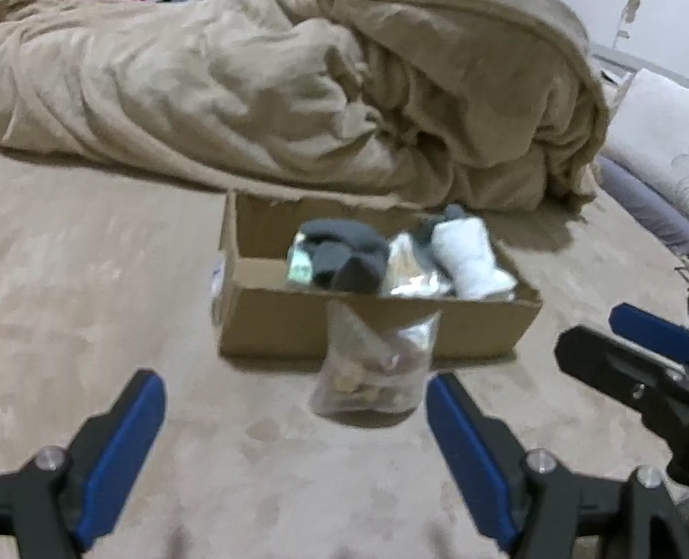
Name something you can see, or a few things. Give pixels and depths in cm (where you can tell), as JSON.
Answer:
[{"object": "clear snack bag", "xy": [379, 369]}, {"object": "cardboard box", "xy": [368, 313], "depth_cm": 25.7}]

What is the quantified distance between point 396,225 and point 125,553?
33.1 cm

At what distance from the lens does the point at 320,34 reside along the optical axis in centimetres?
42.6

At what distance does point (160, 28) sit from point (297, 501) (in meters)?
0.61

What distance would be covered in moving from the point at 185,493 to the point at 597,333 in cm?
20.8

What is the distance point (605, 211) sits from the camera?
3.000 feet

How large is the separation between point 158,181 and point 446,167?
0.37m

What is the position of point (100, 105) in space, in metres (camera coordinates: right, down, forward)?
(-0.287, -0.212, 0.395)

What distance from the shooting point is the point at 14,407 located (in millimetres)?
179

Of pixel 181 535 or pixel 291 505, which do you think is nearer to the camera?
pixel 181 535

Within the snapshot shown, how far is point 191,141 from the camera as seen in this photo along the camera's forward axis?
428mm

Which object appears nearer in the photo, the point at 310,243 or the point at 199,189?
the point at 310,243

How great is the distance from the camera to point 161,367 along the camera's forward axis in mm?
241

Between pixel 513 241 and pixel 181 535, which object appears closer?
pixel 181 535

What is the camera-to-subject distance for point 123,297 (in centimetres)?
27.7

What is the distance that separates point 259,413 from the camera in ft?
0.79

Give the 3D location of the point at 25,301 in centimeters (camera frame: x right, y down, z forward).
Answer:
(-23.9, 1.8, 24.1)

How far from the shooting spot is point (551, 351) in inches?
14.70
